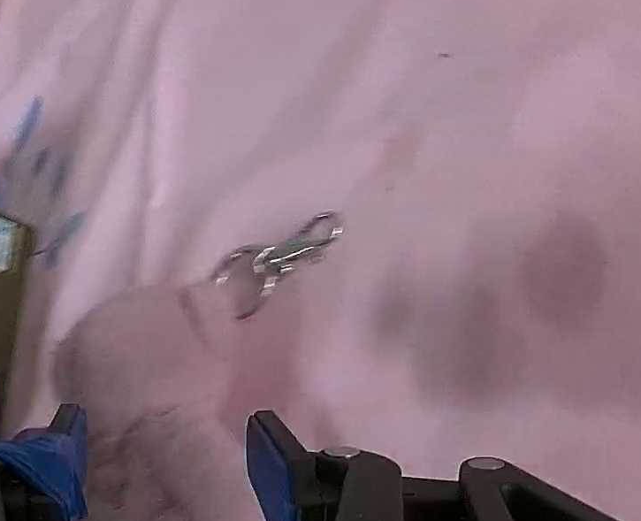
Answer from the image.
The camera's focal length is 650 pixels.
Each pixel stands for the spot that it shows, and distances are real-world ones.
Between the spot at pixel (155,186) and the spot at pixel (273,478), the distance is 0.21 metres.
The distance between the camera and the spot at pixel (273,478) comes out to 0.11 metres.
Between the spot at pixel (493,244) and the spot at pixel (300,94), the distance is 0.11 metres.
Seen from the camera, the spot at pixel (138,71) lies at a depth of 0.34 metres.
